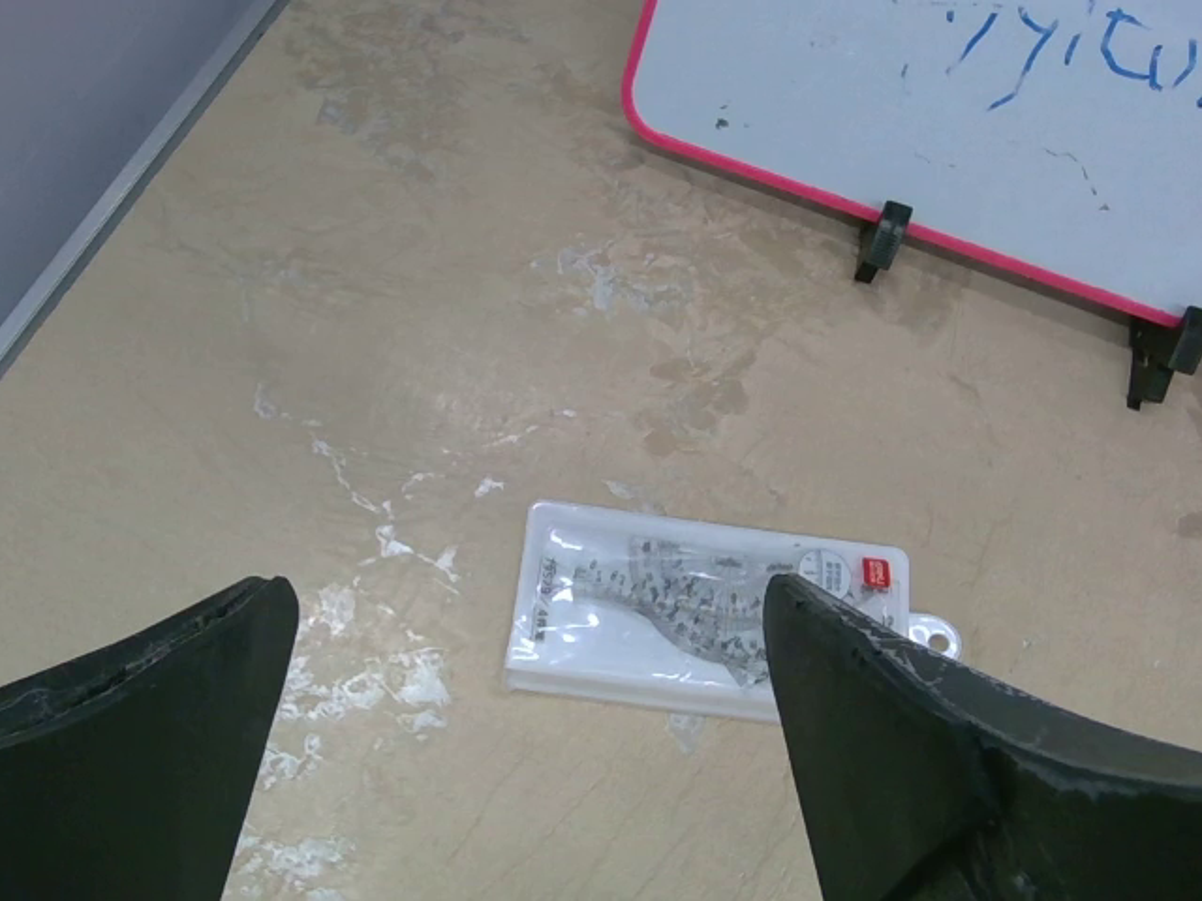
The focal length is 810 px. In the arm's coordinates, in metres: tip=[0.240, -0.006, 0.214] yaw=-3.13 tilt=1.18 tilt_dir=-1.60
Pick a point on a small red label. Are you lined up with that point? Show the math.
Small red label: pixel (879, 577)
Where the gripper would land, going straight down: (498, 683)
Offset right in the image ≈ 0.169 m
Offset up in the image ≈ 0.047 m
Image right, in the arm's axes = (cos(yaw), sin(yaw)) = (cos(-3.13), sin(-3.13)) = (-1.000, -0.012)
Image up, in the arm's axes = (-sin(yaw), cos(yaw)) = (0.012, -1.000)
Move = offset right * image right + offset up * image up = 0.169 * (-1.000, -0.012) + 0.047 * (0.012, -1.000) = (-0.168, -0.049) m
New position = tip + move = (0.240, -0.006) + (-0.168, -0.049) = (0.072, -0.055) m
Distance to move = sqrt((-0.168)^2 + (-0.049)^2) = 0.175 m
Lined up (within 0.02 m)? 0.175 >= 0.02, so no
